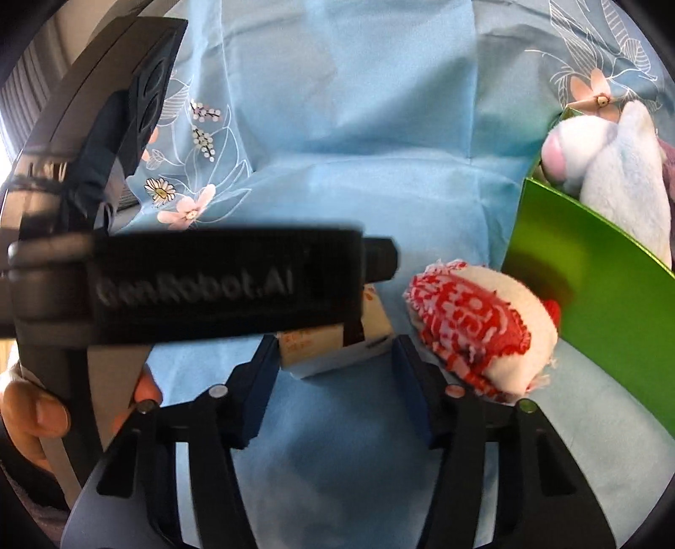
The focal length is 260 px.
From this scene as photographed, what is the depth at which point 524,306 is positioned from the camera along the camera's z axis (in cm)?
8.0

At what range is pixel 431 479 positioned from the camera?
0.078 meters

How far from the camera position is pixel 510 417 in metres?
0.061

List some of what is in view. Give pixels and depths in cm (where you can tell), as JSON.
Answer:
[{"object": "rolled cloth", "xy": [476, 329], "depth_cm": 8.6}, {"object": "pack", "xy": [338, 342], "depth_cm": 10.8}, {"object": "pale blue plush toy", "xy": [611, 168]}, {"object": "green box", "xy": [590, 270]}]

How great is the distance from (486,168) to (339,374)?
0.216m

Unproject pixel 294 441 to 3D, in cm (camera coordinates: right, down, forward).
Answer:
(-2.1, 7.7, 10.2)

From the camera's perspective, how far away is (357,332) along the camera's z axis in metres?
0.111

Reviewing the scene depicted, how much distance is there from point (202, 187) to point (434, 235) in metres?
0.325

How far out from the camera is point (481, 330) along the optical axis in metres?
0.084

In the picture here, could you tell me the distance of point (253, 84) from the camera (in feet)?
0.707

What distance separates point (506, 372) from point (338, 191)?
19.3cm

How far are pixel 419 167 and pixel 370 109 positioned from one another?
2.82 inches

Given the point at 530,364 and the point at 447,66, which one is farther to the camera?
the point at 447,66

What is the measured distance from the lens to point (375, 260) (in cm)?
10.4

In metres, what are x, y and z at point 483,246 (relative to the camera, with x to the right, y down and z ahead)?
(0.093, -0.019, 0.147)

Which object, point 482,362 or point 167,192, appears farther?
point 167,192

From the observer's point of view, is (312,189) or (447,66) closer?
(447,66)

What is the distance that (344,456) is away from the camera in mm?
94
